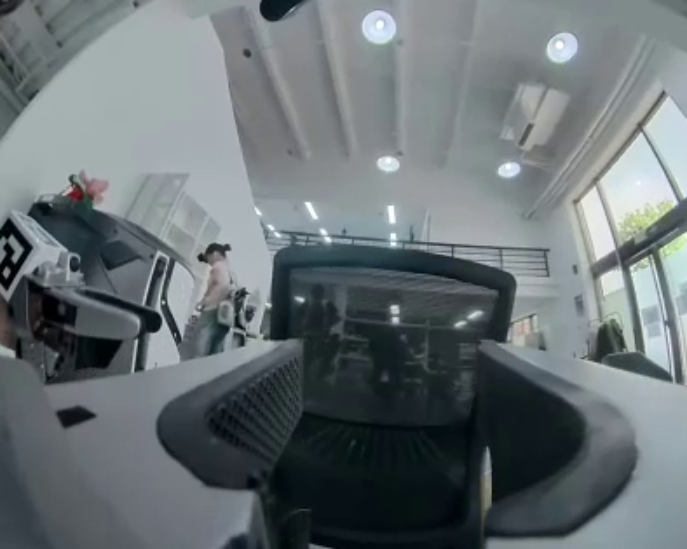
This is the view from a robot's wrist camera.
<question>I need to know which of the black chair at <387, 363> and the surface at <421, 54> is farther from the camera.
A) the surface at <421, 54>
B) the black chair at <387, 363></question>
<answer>A</answer>
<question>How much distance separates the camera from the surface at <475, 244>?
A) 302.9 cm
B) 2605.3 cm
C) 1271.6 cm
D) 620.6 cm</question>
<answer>D</answer>
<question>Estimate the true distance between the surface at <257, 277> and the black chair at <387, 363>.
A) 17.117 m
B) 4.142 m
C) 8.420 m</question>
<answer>B</answer>
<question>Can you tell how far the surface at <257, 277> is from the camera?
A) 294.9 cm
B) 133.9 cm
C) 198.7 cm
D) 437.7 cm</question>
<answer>D</answer>
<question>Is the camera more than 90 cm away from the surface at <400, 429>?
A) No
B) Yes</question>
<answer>A</answer>
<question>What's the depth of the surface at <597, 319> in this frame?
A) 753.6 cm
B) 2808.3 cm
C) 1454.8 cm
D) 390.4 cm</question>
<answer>D</answer>
